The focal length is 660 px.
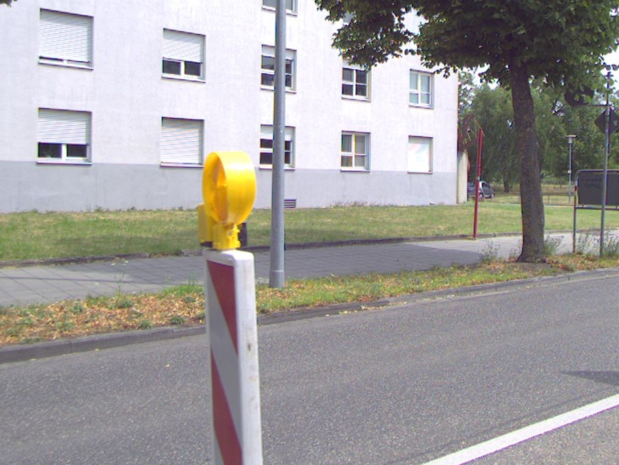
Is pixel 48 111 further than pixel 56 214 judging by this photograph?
Yes

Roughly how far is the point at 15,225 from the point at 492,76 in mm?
10610

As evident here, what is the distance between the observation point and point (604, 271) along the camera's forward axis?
1122 cm

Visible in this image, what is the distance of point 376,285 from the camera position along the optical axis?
8.64 meters

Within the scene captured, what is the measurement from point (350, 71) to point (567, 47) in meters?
15.6

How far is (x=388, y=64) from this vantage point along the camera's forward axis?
2656 centimetres

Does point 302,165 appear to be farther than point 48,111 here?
Yes

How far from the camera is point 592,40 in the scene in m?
10.9

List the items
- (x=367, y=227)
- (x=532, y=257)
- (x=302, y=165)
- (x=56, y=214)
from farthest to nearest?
(x=302, y=165), (x=56, y=214), (x=367, y=227), (x=532, y=257)

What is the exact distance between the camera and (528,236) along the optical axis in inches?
455

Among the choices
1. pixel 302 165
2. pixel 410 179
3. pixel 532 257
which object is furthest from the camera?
pixel 410 179

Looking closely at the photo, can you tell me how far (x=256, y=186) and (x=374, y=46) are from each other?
11.6 meters

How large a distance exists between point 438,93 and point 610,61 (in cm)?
1717

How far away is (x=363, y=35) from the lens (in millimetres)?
11912

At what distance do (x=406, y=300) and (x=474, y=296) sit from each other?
94 centimetres

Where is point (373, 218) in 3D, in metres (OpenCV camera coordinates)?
(1.74, -0.37, 17.86)

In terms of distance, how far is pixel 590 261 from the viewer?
11860 millimetres

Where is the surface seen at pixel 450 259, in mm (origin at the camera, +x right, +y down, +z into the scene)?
(2399, 441, 11276)

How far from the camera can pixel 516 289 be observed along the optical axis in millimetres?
9296

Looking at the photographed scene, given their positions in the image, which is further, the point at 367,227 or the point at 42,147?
the point at 42,147

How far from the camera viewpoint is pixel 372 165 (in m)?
26.5

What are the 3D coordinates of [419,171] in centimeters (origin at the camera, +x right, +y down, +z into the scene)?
(473, -251, 2813)

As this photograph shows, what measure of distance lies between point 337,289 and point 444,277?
2.07 meters
